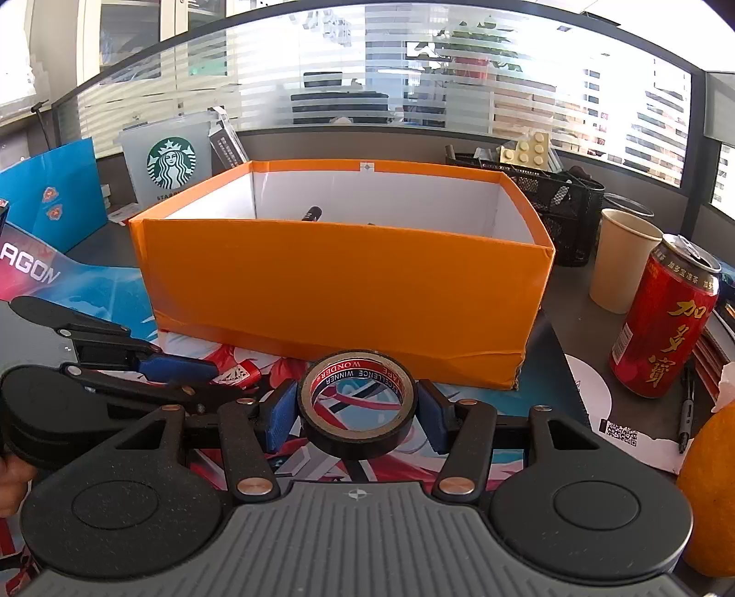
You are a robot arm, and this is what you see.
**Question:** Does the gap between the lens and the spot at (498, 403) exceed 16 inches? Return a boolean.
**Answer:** False

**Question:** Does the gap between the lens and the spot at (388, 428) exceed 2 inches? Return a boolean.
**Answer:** True

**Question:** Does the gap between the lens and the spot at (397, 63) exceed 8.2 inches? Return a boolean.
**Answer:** True

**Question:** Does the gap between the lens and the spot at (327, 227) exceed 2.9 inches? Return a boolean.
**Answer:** True

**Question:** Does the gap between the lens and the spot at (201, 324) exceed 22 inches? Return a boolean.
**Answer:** False

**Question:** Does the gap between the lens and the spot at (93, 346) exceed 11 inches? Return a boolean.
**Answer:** False

